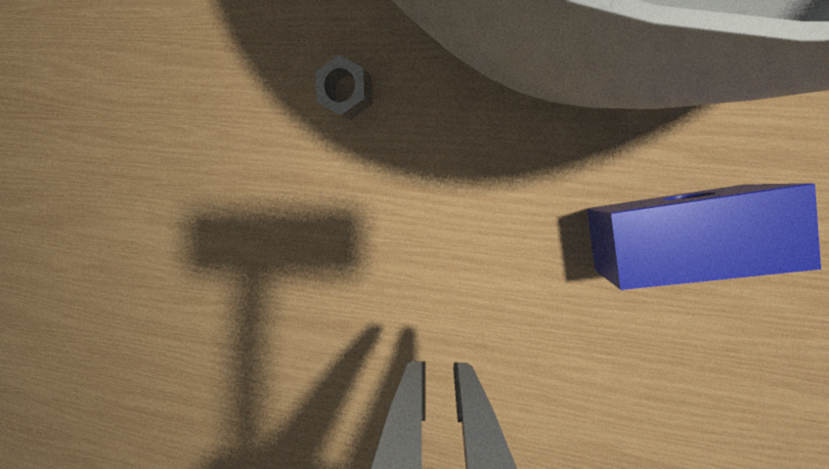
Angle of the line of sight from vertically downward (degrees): 14
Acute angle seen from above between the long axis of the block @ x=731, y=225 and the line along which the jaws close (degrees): 12
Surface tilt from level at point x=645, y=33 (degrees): 87
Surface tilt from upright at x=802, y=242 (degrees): 90
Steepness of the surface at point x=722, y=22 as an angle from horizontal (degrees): 0
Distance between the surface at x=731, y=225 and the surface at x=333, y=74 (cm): 18.7
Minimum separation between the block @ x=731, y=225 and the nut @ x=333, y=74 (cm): 12.4
